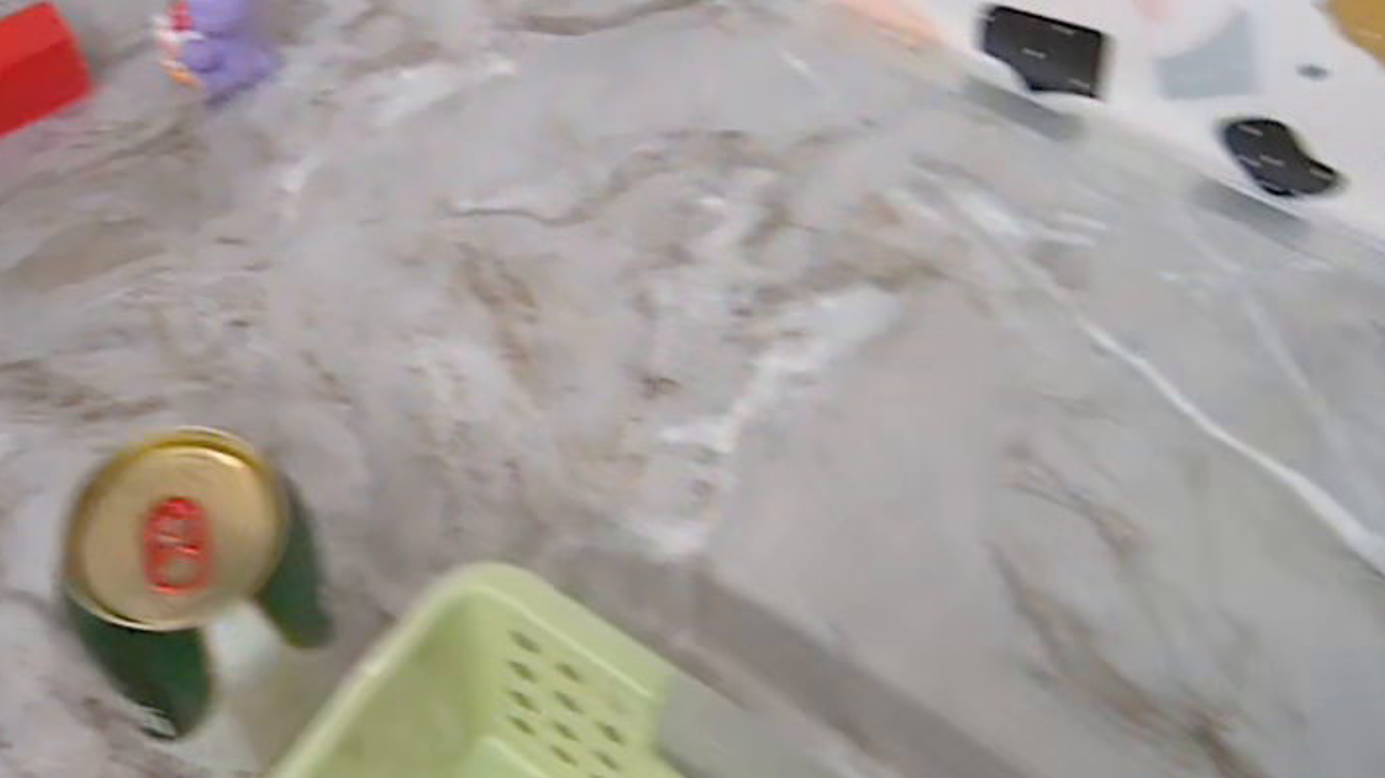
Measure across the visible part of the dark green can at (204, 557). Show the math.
True size ≈ 6.0 cm
Endpoints: (81, 640), (298, 496)
Apparent size = sqrt((298 - 81)^2 + (640 - 496)^2) = 260 px
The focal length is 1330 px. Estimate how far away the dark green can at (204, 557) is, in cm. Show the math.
Depth = focal length * true size / apparent size = 1330 * 6.0 / 260 = 30.7 cm
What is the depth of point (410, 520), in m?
0.458
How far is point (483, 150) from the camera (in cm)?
54.8
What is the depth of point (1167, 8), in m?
0.511
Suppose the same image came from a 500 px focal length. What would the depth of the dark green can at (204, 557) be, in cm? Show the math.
Depth = focal length * true size / apparent size = 500 * 6.0 / 260 = 11.5 cm
